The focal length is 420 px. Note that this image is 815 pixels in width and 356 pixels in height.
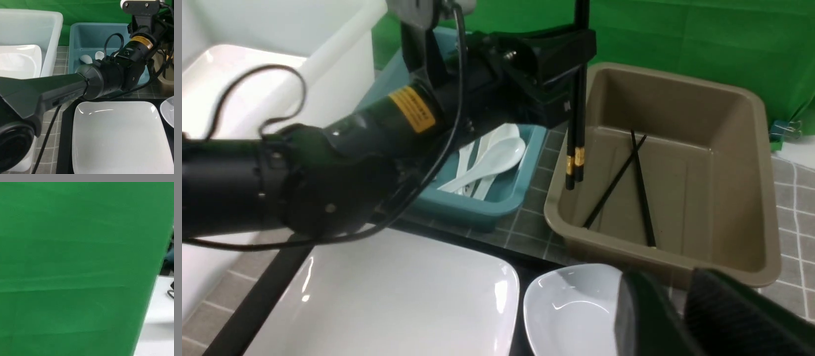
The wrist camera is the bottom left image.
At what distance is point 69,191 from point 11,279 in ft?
0.27

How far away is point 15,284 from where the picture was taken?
1.100ft

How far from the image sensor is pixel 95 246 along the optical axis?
372mm

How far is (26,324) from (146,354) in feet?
1.46

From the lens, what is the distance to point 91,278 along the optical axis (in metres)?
0.39

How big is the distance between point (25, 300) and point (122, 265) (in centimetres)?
10.5

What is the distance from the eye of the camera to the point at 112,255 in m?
0.39

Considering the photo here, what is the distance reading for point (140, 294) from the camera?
0.44 m

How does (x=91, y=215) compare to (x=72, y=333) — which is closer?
(x=91, y=215)

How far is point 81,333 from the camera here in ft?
1.37

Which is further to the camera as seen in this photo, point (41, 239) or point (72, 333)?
point (72, 333)

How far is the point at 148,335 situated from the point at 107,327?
45.2 cm

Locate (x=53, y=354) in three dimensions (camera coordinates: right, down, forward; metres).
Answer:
(-0.032, 0.081, 0.402)

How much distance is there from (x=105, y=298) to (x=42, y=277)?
0.288 feet

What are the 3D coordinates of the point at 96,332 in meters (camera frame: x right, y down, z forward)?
(0.010, 0.064, 0.428)

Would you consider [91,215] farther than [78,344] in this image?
No

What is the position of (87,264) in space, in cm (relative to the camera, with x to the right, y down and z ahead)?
(0.0, -0.4, 37.7)

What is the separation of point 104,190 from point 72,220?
36 millimetres

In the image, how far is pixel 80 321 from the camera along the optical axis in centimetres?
40.9

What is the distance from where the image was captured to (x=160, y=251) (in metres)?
0.42

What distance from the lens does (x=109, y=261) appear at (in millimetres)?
392
